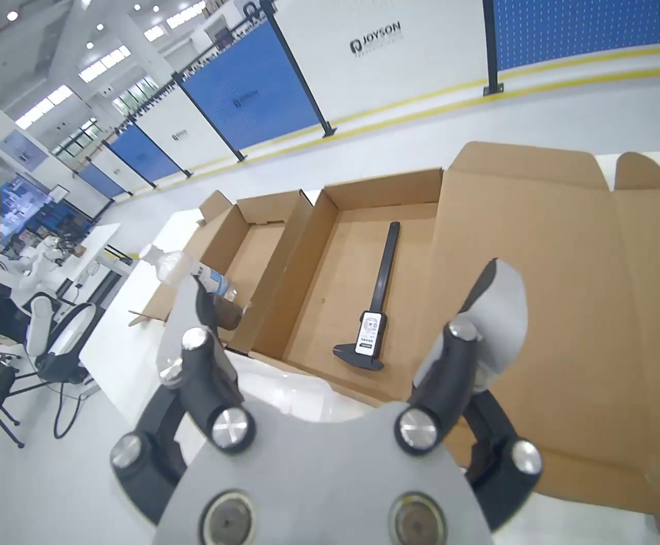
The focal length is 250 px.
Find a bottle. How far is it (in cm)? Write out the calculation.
Position in the image: (172, 266)
Opposite edges: (138, 254), (236, 291)
Size in the image = sqrt((236 - 138)^2 + (291 - 254)^2) = 105 px
Physical size ≈ 18.2 cm
Distance from the camera = focal length * physical size / size in the image = 250 * 18.2 / 105 = 43.3 cm
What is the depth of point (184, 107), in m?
3.048
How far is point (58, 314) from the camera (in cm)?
258.9
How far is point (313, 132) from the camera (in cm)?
269.0
